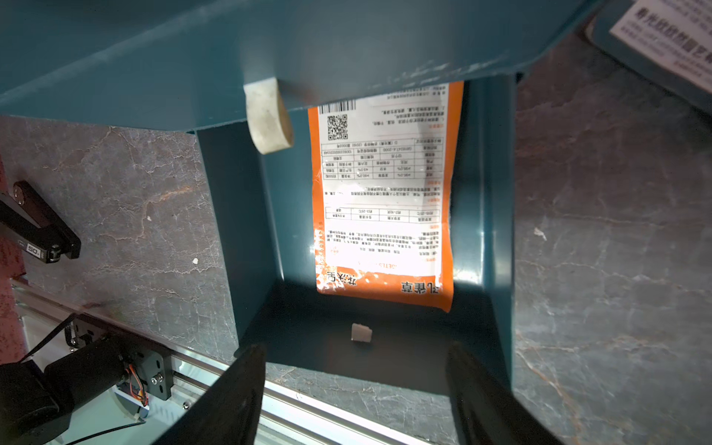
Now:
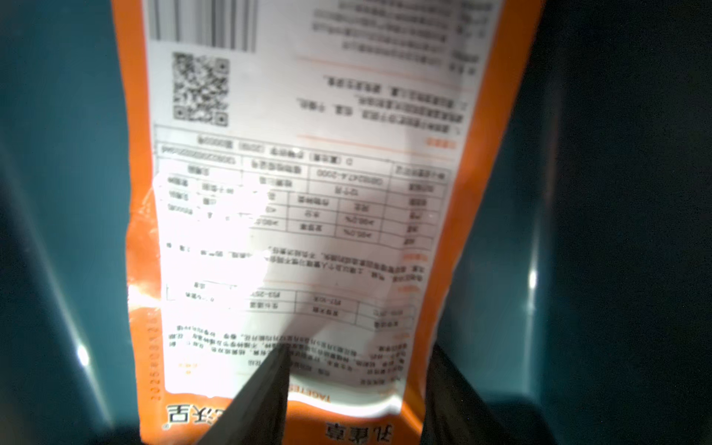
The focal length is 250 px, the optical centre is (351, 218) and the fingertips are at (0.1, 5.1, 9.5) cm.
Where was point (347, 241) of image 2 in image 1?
[399, 179]
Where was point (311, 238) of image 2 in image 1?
[384, 180]
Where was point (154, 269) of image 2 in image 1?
[321, 204]
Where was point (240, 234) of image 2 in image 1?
[354, 183]
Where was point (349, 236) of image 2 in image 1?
[400, 177]
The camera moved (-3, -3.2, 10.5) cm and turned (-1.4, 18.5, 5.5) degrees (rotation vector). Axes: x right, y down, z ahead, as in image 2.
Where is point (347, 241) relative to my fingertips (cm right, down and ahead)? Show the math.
Same point in image 1: (399, 179)
Lens distortion: small, but non-square pixels can throw off triangulation
Depth ≈ 7.8 cm
Right of the camera = (x − centre x) × depth ÷ focal length = (347 − 351) × 7.8 ÷ 250 = -0.1 cm
Down from the camera = (y − centre y) × depth ÷ focal length = (241 − 218) × 7.8 ÷ 250 = 0.7 cm
From the fingertips = (right, down, depth) − fingertips = (-0.1, 0.7, 7.8) − (0.1, 5.1, 9.5) = (-0.2, -4.4, -1.7) cm
Is that point where the fingertips would close? no
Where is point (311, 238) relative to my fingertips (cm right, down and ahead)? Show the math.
Same point in image 1: (384, 180)
Lens distortion: small, but non-square pixels can throw off triangulation
Depth ≈ 7.8 cm
Right of the camera = (x − centre x) × depth ÷ focal length = (311 − 351) × 7.8 ÷ 250 = -1.2 cm
Down from the camera = (y − centre y) × depth ÷ focal length = (238 − 218) × 7.8 ÷ 250 = 0.6 cm
From the fingertips = (right, down, depth) − fingertips = (-1.2, 0.6, 7.8) − (0.1, 5.1, 9.5) = (-1.3, -4.5, -1.7) cm
Is that point where the fingertips would close? no
